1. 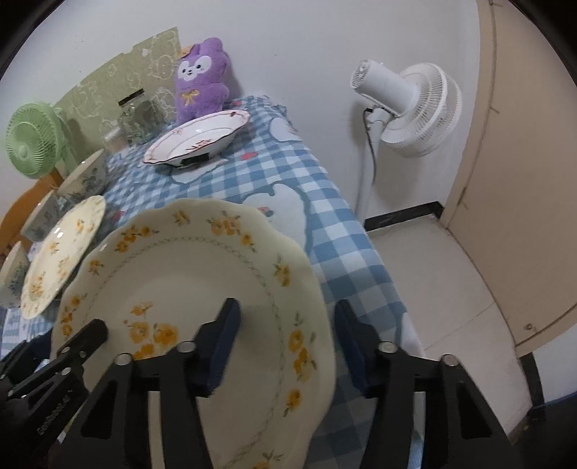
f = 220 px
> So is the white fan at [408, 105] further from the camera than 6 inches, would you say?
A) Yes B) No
A
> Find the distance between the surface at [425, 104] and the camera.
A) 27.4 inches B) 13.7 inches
B
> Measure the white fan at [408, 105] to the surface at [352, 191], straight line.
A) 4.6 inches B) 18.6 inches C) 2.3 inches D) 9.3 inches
B
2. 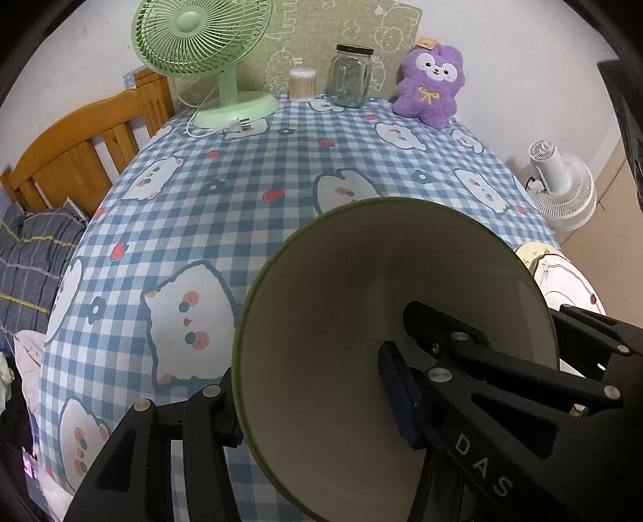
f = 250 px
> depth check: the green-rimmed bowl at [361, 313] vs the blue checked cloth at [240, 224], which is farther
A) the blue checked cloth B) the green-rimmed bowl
A
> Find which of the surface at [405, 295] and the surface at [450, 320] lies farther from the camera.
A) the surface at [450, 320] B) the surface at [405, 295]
B
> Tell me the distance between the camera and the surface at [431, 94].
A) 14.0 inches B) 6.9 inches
A
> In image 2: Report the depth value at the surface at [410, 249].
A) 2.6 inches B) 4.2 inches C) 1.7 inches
B
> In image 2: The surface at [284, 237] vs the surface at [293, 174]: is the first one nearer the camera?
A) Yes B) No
A
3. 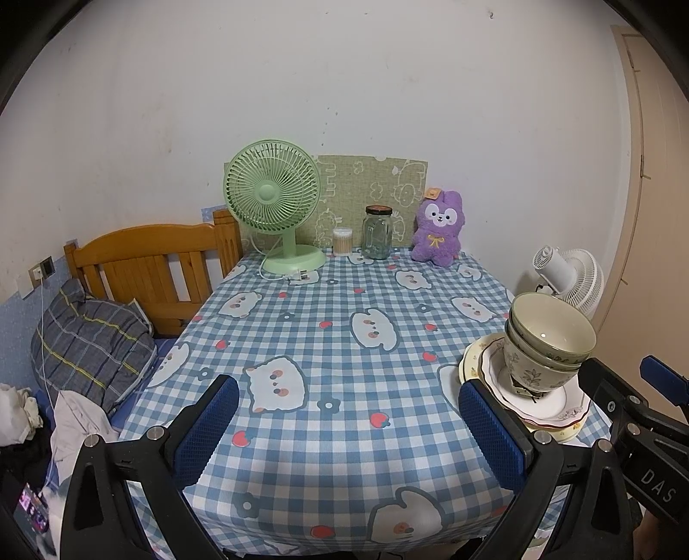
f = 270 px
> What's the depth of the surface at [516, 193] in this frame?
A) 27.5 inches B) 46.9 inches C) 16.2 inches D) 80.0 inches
A
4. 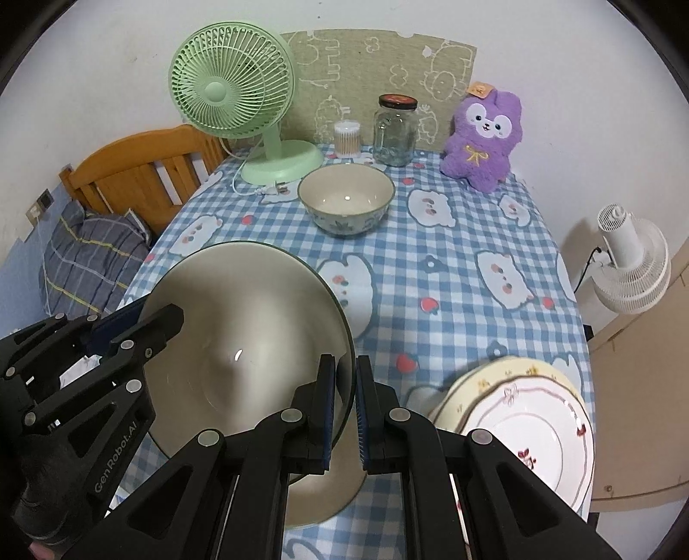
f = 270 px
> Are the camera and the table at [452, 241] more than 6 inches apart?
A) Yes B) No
A
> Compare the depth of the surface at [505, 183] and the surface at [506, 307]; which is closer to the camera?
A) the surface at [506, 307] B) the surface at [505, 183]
A
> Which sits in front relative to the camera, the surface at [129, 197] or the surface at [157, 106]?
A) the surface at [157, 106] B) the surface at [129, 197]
A
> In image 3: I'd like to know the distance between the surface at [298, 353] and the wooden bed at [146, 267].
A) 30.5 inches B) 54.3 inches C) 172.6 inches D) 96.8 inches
A
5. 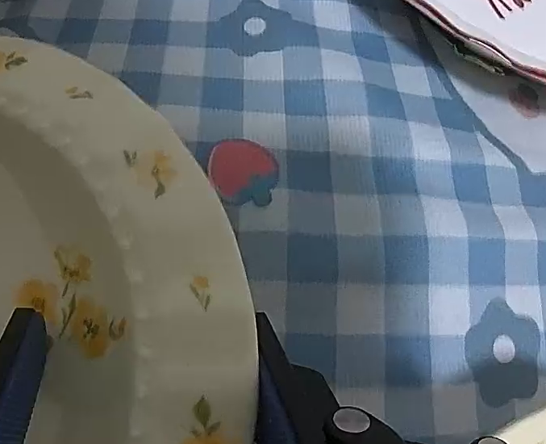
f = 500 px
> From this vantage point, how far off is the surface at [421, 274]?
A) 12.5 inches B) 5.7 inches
B
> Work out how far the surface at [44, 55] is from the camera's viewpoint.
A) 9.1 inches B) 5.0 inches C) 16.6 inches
B
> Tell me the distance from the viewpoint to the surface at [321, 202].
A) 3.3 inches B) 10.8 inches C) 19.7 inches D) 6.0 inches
D
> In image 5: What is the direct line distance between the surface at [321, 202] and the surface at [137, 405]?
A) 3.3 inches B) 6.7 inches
A
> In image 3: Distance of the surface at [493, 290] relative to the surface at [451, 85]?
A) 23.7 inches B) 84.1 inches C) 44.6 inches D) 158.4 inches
A
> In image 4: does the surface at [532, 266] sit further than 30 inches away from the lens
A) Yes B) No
B
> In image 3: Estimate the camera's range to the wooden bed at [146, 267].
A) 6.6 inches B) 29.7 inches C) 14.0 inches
B
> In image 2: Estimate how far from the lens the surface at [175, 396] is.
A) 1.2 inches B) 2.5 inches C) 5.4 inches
C
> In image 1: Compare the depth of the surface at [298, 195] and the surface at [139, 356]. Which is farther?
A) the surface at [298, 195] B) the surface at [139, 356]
A
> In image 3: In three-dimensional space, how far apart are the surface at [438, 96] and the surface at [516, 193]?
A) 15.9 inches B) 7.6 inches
A
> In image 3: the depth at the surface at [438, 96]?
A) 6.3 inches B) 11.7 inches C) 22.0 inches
C
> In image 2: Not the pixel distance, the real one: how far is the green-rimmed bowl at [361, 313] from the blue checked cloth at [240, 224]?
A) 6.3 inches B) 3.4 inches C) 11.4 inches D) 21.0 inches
A
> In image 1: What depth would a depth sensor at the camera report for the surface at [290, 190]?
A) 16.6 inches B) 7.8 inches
B
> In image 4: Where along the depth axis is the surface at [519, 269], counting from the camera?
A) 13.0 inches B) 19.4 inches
A
